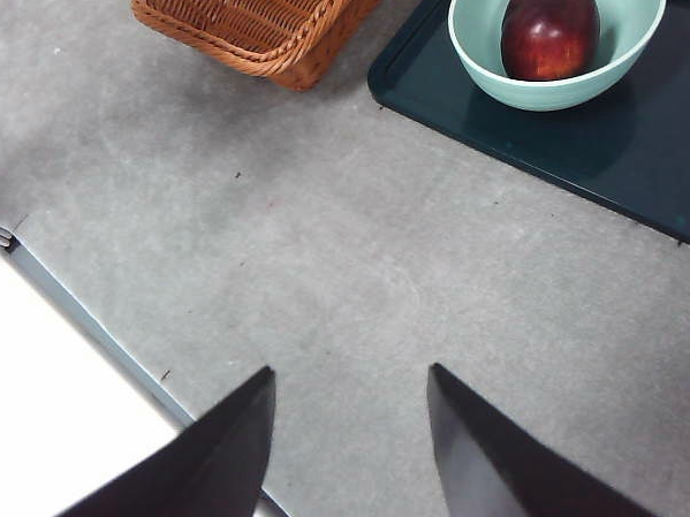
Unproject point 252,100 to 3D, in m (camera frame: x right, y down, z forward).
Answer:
(-0.076, -0.131, 0.430)

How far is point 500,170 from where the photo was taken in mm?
340

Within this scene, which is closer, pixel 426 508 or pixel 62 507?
pixel 426 508

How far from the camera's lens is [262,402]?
106mm

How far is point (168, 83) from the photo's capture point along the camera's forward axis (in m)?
0.469

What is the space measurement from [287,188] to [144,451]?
0.203 metres

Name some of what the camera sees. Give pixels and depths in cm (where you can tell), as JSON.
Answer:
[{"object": "plum", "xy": [550, 30], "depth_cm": 30.1}, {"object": "bowl", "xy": [492, 69]}]

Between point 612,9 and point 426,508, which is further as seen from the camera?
point 612,9

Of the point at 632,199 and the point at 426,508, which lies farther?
the point at 632,199

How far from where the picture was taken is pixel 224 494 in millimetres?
88

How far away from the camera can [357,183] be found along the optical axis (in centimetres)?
36.9

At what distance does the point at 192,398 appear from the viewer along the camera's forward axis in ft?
1.125

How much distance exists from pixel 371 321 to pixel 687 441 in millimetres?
175

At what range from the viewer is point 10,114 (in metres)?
0.520

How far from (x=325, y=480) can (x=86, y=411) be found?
180 millimetres

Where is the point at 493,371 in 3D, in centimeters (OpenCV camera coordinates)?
(8.4, 6.4, 29.4)

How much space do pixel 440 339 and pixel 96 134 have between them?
0.361m

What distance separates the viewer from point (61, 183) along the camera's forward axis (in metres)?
0.459
